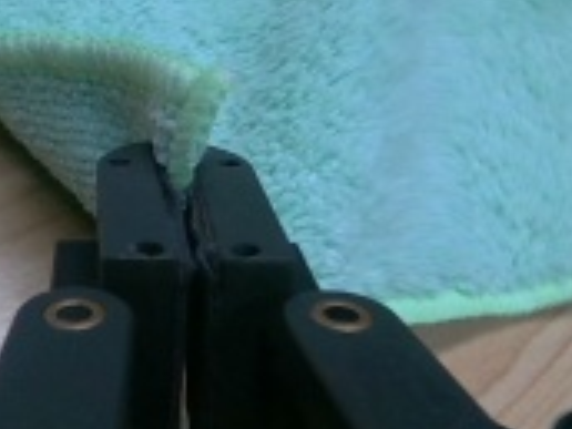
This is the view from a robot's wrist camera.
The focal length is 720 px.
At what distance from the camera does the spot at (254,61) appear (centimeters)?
17.8 cm
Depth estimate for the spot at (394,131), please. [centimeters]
18.9 cm
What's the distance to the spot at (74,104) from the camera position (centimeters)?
11.8 cm
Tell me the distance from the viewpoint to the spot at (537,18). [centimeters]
25.5 cm
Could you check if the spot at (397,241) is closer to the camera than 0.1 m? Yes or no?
no
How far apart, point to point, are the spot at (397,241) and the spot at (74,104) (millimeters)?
81 mm
